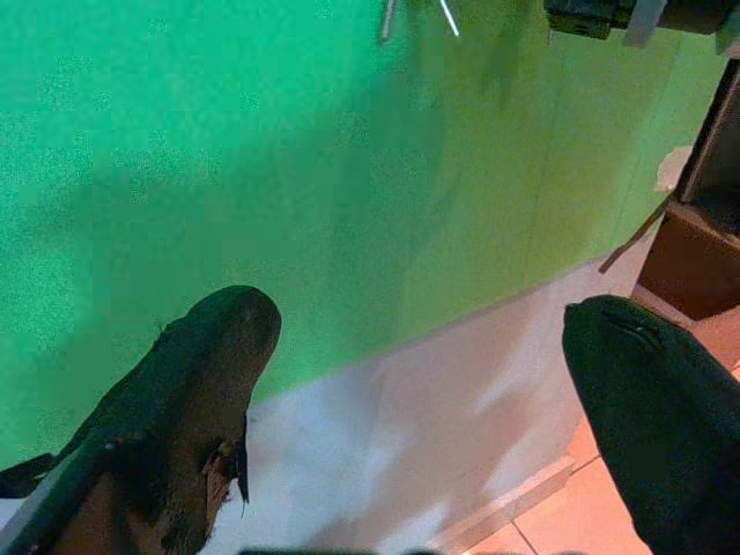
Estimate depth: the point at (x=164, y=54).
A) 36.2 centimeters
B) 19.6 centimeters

B

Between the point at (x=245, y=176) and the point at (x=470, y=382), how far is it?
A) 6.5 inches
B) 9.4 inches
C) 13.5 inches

C

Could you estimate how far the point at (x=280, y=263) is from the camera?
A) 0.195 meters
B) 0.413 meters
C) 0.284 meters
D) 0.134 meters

C

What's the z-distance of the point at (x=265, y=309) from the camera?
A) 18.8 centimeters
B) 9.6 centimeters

B

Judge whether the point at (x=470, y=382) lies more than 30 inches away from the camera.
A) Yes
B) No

B

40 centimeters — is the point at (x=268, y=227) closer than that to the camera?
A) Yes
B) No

A

